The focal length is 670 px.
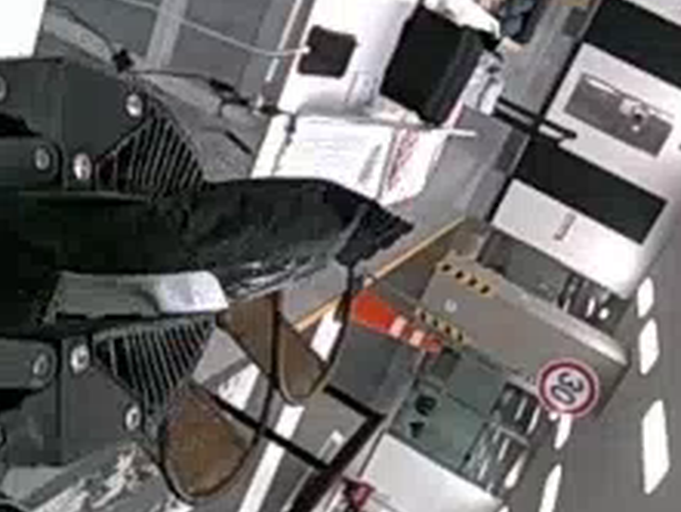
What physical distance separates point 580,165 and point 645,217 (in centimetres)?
110.0

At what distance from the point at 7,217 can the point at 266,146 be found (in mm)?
935

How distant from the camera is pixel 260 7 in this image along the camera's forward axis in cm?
217.5

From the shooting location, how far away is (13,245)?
0.575 ft

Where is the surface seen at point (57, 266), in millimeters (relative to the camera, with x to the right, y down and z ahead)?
(-68, 3, 172)

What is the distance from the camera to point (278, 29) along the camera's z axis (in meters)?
2.283

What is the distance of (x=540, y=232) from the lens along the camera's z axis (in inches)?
344.07

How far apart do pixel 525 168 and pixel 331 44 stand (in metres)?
7.938

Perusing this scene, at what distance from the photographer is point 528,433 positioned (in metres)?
9.595

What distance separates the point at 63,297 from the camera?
0.559 feet

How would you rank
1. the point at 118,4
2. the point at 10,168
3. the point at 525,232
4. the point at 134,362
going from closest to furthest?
the point at 10,168, the point at 134,362, the point at 118,4, the point at 525,232

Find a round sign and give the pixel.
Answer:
[568,390]

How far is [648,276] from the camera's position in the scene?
8539 mm

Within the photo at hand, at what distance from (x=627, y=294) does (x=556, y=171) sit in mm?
1979

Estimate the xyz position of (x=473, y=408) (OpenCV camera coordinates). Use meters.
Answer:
(1.897, 2.176, 9.321)

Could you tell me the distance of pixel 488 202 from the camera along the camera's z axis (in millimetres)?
8795

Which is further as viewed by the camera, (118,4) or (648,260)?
(648,260)
